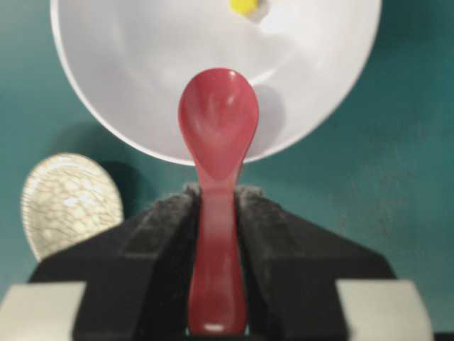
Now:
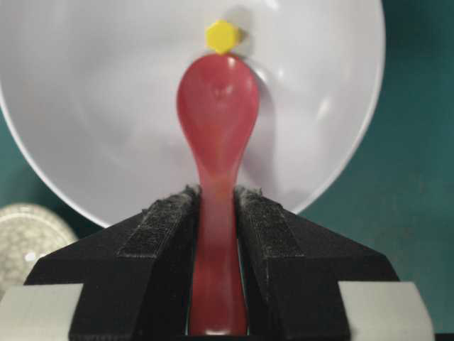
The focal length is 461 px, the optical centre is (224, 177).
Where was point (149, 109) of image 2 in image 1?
[178, 67]
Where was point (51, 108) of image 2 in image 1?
[96, 58]
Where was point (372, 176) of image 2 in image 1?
[378, 127]
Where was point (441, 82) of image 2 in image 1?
[437, 39]
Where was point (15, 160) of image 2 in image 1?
[58, 122]
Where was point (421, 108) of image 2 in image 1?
[420, 63]
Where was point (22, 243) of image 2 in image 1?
[63, 194]
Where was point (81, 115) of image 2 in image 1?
[120, 68]
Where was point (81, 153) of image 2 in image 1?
[121, 98]
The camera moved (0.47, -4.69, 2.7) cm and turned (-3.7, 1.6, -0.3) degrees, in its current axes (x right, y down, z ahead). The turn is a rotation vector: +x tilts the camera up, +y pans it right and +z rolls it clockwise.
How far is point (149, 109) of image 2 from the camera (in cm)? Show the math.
Match in image 1: (178, 67)
Lens distortion: small
Corrected for the turn = (178, 67) rotated by (3.7, -1.6, 0.3) degrees = (165, 34)
Parallax in y = 34 - 109 = -75 px
Pixels from centre = 34 - 177 = -143 px
Depth = (focal length × move down - pixels from centre × move ahead) / parallax = (461 × (-4.69) - (-143) × 2.7) / (-75) = (-2162.09 - (-386.1)) / (-75) = -1775.99 / (-75) = 23.7 cm
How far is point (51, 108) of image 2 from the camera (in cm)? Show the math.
Match in image 1: (96, 58)
Lens distortion: small
Corrected for the turn = (96, 58) rotated by (3.7, -1.6, 0.3) degrees = (80, 24)
Parallax in y = 24 - 108 = -84 px
Pixels from centre = 24 - 177 = -153 px
Depth = (focal length × move down - pixels from centre × move ahead) / parallax = (461 × (-4.69) - (-153) × 2.7) / (-84) = (-2162.09 - (-413.1)) / (-84) = -1748.99 / (-84) = 20.8 cm
